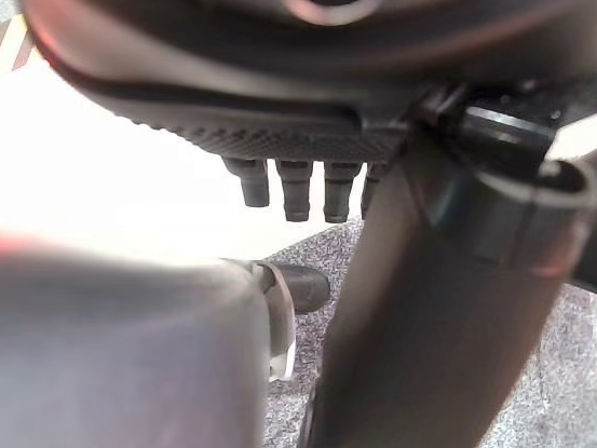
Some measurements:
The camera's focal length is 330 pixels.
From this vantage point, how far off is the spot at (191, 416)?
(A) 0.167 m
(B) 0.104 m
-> (B)
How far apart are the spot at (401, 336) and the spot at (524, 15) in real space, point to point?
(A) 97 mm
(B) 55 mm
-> (B)
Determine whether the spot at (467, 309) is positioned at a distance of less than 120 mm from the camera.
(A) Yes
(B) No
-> (A)
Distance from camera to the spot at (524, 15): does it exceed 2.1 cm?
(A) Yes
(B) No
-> (A)
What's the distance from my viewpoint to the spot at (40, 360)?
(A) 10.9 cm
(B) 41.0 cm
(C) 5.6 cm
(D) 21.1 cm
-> (A)
